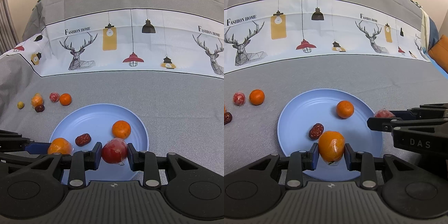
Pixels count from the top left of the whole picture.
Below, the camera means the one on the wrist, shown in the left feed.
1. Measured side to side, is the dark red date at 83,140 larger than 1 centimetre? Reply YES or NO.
YES
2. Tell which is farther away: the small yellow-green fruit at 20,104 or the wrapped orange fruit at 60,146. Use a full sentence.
Between the small yellow-green fruit at 20,104 and the wrapped orange fruit at 60,146, the more distant from the lens is the small yellow-green fruit.
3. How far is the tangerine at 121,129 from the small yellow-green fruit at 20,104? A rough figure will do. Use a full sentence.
The small yellow-green fruit at 20,104 lies at a distance from the tangerine at 121,129 of about 37 centimetres.
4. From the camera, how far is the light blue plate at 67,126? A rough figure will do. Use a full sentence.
Along the camera's viewing axis, the light blue plate at 67,126 is 29 centimetres out.
